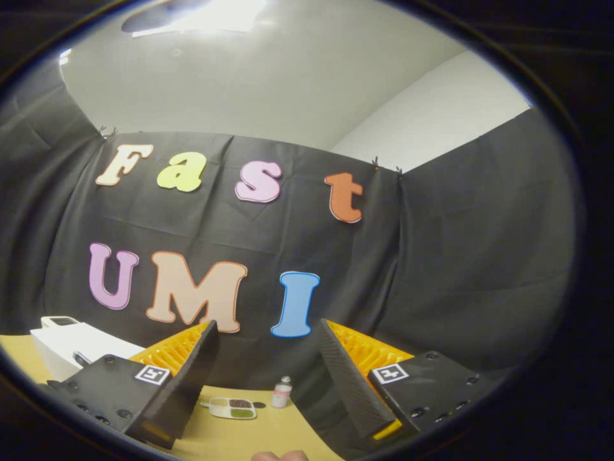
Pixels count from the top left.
1. Given the spot at (148, 191) and the spot at (284, 149), return the one farther from the camera.
the spot at (284, 149)
2. Checking: how far is the spot at (339, 296) from my camera right now? (in cm)
about 87.1 centimetres
3. How far back from the spot at (293, 271) is the spot at (308, 129) along the optical axis? (in cm)
about 132.4 centimetres
4. What distance is the spot at (282, 389) from the camera at? (in cm)
about 49.9 centimetres
